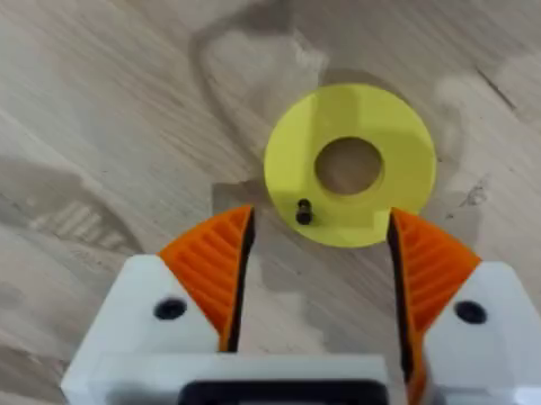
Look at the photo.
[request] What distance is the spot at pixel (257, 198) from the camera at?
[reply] The spot at pixel (257, 198) sits about 0.244 meters away.
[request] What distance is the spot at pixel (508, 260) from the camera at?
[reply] The spot at pixel (508, 260) sits about 0.246 meters away.
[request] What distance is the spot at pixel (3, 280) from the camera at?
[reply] The spot at pixel (3, 280) sits about 0.278 meters away.
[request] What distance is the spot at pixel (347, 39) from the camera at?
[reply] The spot at pixel (347, 39) sits about 0.207 meters away.
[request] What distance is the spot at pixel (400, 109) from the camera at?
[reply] The spot at pixel (400, 109) sits about 0.202 meters away.
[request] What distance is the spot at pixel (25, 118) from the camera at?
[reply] The spot at pixel (25, 118) sits about 0.237 meters away.
